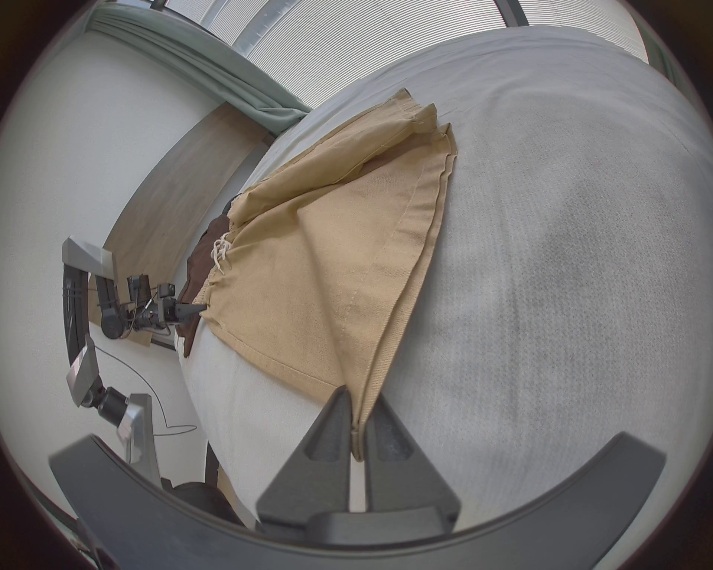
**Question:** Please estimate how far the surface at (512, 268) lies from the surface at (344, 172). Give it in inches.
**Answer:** Just about 6.4 inches.

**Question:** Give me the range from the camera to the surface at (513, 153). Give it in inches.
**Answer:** It's 3.6 inches away.

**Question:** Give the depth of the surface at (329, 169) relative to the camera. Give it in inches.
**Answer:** Somewhere near 6.7 inches.

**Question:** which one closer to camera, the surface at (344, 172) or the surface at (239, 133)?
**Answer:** The surface at (344, 172) is closer to the camera.

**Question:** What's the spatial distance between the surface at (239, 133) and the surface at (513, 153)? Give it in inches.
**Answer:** About 58.6 inches, straight-line.

